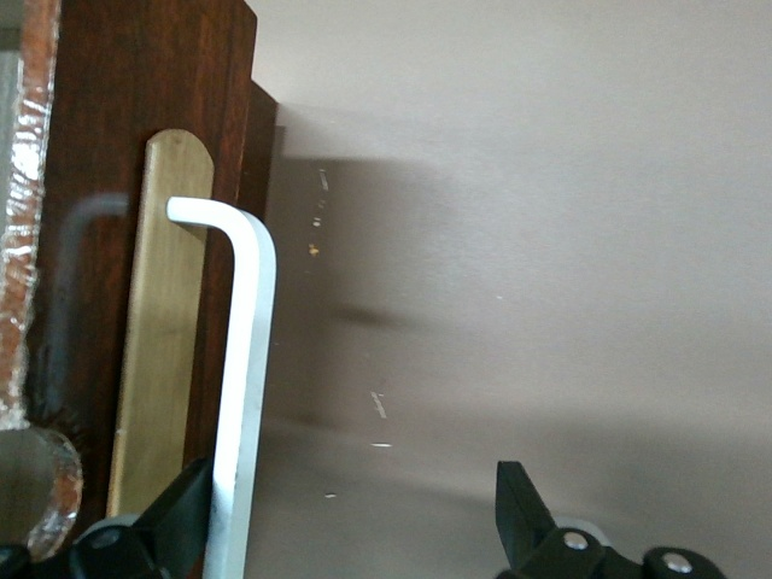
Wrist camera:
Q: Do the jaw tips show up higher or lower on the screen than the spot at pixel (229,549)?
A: higher
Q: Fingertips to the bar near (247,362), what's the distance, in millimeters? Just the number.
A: 59
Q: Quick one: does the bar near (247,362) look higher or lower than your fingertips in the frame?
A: higher
